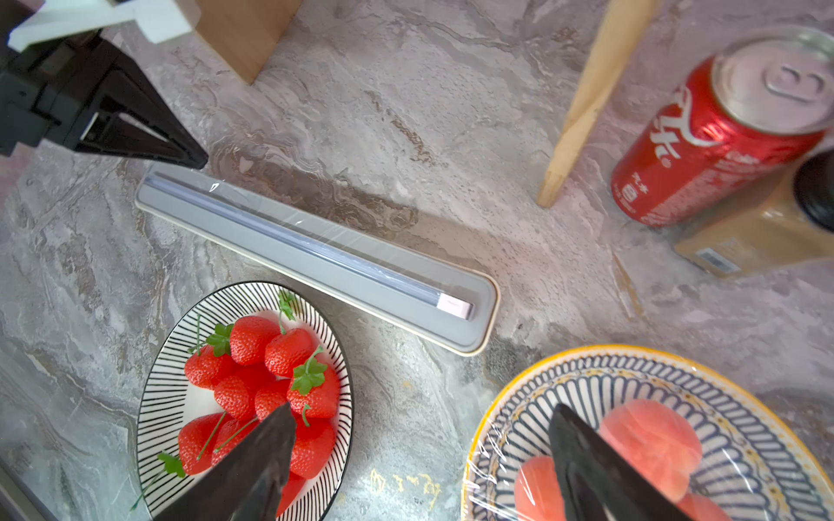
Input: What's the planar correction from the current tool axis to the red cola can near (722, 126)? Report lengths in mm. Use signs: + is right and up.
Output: 147, 77
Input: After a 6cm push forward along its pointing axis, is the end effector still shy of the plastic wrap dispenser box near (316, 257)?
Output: Yes.
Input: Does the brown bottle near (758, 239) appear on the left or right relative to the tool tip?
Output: right
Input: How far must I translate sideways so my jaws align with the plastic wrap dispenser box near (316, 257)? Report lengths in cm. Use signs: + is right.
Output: -8.0
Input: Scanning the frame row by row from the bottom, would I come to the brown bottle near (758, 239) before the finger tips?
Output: No.
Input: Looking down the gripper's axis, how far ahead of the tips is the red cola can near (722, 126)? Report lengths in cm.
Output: 9.2
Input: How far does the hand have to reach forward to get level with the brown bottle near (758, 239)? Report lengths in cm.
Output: 9.3
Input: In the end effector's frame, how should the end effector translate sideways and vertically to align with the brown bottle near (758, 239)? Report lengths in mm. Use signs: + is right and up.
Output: 195, 21
